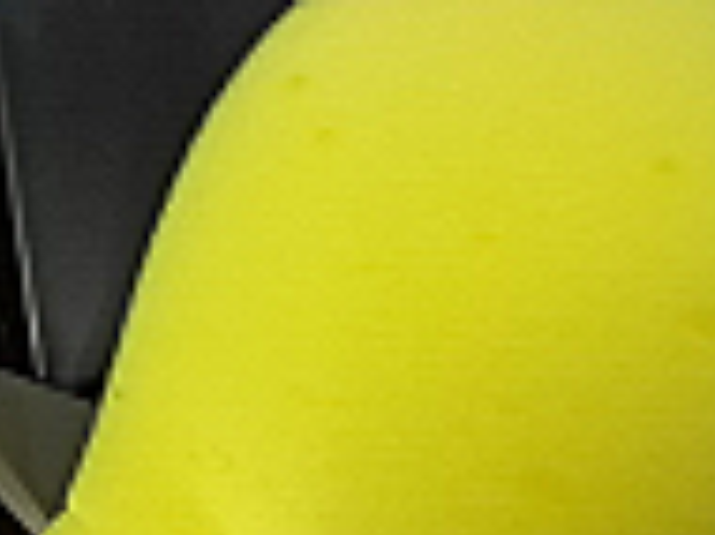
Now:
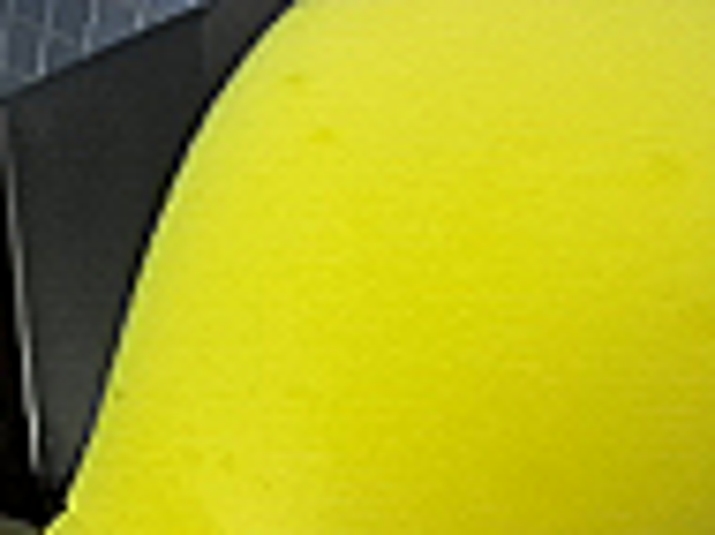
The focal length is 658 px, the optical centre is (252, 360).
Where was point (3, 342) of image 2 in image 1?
[3, 252]
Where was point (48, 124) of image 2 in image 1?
[38, 26]
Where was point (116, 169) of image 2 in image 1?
[108, 67]
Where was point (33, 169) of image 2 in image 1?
[25, 74]
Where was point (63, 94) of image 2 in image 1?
out of view
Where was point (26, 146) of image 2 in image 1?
[16, 52]
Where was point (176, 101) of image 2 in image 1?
out of view
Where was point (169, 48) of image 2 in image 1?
out of view
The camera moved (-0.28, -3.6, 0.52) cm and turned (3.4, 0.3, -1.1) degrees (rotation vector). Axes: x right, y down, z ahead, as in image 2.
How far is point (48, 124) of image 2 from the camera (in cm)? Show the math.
In image 1: (38, 26)
Lens distortion: small
Without the rotation = (38, 26) rotated by (-3.4, -0.3, 1.1) degrees = (46, 69)
Disparity in y = 69 - 124 = -55 px
Pixels from centre = 69 - 360 = -291 px
Depth = (focal length * move down - pixels from centre * move ahead) / disparity = (658 * (-3.6) - (-291) * 0.52) / (-55) = (-2368.8 - (-151.32)) / (-55) = -2217.48 / (-55) = 40.3 cm
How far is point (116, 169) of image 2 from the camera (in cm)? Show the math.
In image 1: (108, 67)
Lens distortion: small
Without the rotation = (108, 67) rotated by (-3.4, -0.3, 1.1) degrees = (113, 110)
Disparity in y = 110 - 169 = -59 px
Pixels from centre = 110 - 360 = -250 px
Depth = (focal length * move down - pixels from centre * move ahead) / disparity = (658 * (-3.6) - (-250) * 0.52) / (-59) = (-2368.8 - (-130)) / (-59) = -2238.8 / (-59) = 37.9 cm
